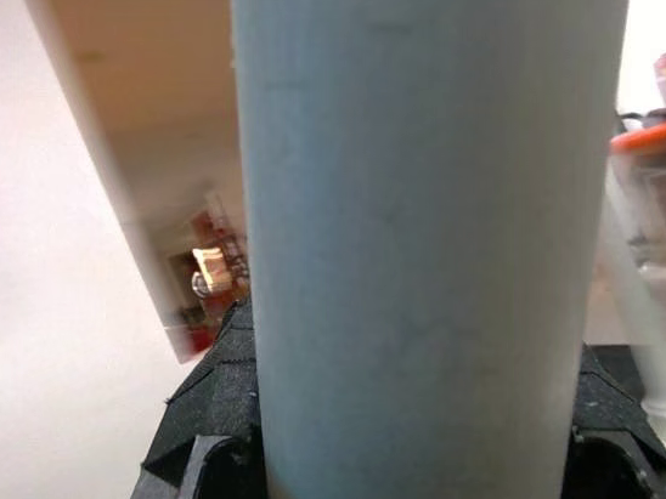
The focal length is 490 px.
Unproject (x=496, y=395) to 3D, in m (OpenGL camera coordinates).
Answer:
(0.019, -0.017, -0.057)

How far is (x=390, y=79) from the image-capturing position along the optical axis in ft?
0.153

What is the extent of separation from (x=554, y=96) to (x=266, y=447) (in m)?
0.052

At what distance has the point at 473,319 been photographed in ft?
0.178

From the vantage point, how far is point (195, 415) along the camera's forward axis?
6.5 cm

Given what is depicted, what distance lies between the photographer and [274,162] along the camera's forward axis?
0.056m

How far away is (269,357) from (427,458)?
2.2 centimetres

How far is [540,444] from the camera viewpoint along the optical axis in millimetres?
60

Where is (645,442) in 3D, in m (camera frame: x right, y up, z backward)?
(0.040, -0.025, -0.063)

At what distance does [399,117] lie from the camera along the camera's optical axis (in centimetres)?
4.8

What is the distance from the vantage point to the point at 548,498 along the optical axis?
0.203ft

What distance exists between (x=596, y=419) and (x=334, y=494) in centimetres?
3.6

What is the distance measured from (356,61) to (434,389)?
3.6 cm

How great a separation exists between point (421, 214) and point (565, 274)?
1.9cm

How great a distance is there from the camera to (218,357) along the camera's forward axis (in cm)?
7.6

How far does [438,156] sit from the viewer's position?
4.8 centimetres

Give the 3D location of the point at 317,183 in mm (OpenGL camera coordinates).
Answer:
(-2, 7, -53)
